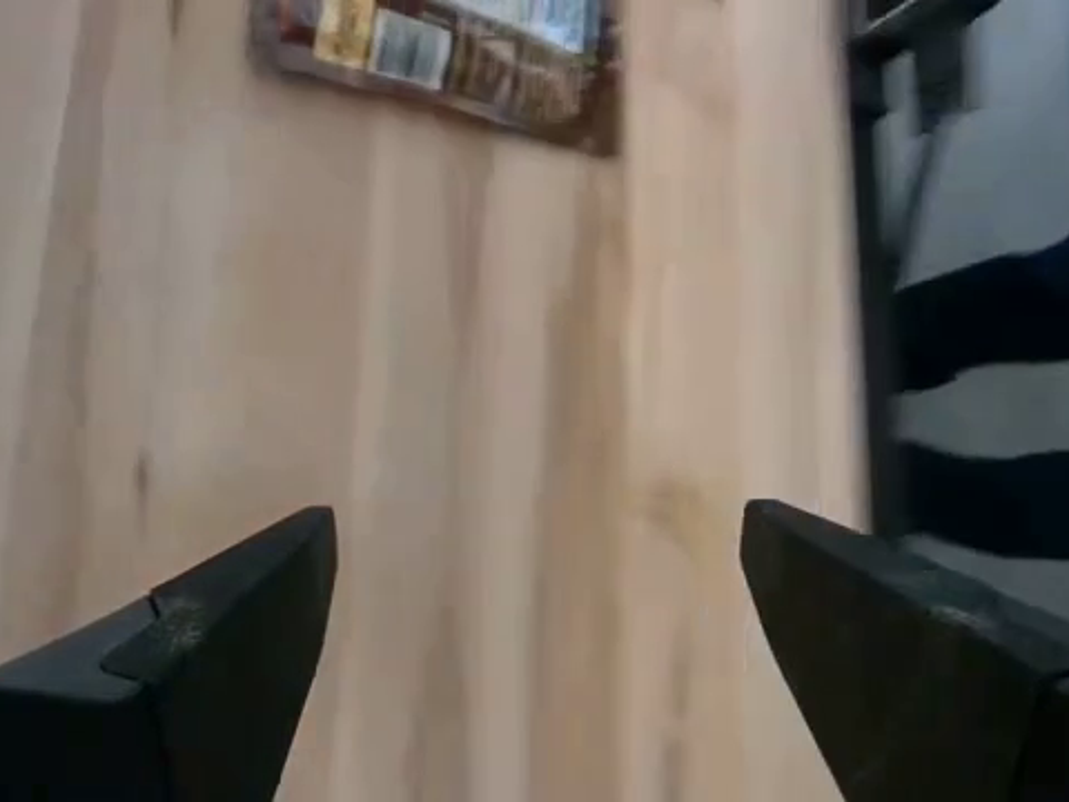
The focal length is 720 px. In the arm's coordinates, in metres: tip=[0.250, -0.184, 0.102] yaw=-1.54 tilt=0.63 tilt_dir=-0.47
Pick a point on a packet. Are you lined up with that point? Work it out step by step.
Packet: pixel (439, 54)
Where the gripper would land if lowered vertically: (380, 541)
Error right in the picture ≈ 0.014 m
Error up in the picture ≈ 0.152 m
Picture right, in the arm's axes = (cos(yaw), sin(yaw)) = (cos(-1.54), sin(-1.54)) = (0.031, -1.000)
Picture up, in the arm's axes = (-sin(yaw), cos(yaw)) = (1.000, 0.031)
Move = error right · picture right + error up · picture up = 0.014 · (0.031, -1.000) + 0.152 · (1.000, 0.031) = (0.152, -0.009) m
Goal = tip + move = (0.250, -0.184) + (0.152, -0.009) = (0.402, -0.193) m
Length of the move = √(0.152² + (-0.009)²) = 0.152 m
Lined up (within 0.02 m)? 0.152 ≥ 0.02, so no
